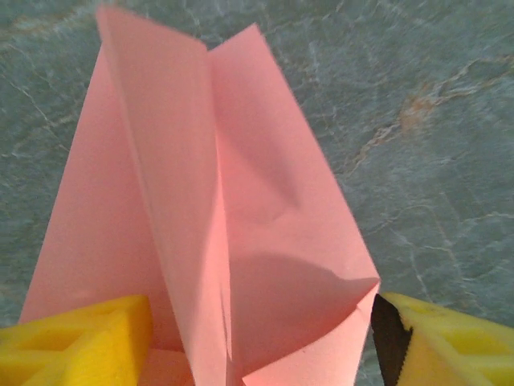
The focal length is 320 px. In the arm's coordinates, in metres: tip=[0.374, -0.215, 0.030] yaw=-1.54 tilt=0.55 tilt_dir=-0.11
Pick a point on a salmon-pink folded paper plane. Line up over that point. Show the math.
Salmon-pink folded paper plane: pixel (241, 193)
Where the gripper would land: (254, 298)
Error right in the picture ≈ -0.004 m
Error up in the picture ≈ 0.036 m
Picture right, in the arm's axes = (cos(yaw), sin(yaw)) = (cos(-1.54), sin(-1.54)) = (0.031, -1.000)
Picture up, in the arm's axes = (-sin(yaw), cos(yaw)) = (1.000, 0.031)
Move = error right · picture right + error up · picture up = -0.004 · (0.031, -1.000) + 0.036 · (1.000, 0.031) = (0.036, 0.005) m
Goal = tip + move = (0.374, -0.215) + (0.036, 0.005) = (0.410, -0.210) m
Distance to move = √(0.036² + 0.005²) = 0.036 m
Lined up before moving (within 0.02 m)? 0.036 ≥ 0.02, so no
